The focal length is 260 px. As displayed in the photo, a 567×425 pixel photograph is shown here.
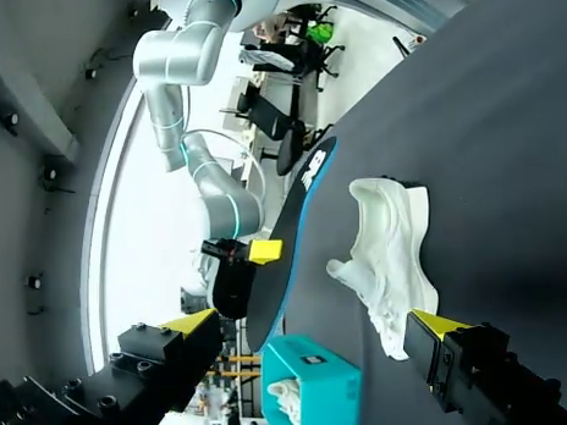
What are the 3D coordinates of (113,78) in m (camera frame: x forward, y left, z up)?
(2.698, 2.471, 1.859)

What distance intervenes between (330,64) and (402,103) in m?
2.94

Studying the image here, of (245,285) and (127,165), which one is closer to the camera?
(245,285)

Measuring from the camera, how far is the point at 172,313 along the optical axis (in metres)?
2.84

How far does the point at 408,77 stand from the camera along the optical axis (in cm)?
43.2

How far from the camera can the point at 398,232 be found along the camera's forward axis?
33.8 cm

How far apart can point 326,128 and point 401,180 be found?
2302 mm

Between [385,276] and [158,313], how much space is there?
322.8cm

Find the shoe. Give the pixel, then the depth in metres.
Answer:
(390,253), 0.329 metres

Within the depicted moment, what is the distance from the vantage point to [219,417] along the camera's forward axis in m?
2.60

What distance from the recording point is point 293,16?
2.98m

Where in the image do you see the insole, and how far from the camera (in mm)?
(291,241), 262 mm

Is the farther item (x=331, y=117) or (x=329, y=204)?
(x=331, y=117)

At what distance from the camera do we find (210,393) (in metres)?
2.69

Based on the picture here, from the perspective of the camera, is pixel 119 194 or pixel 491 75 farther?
pixel 119 194

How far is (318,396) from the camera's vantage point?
16.29 inches

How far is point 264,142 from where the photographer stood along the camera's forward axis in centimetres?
290.2

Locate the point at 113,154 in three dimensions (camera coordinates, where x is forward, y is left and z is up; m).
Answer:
(2.662, 2.149, 0.716)

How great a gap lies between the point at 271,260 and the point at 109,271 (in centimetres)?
339.1
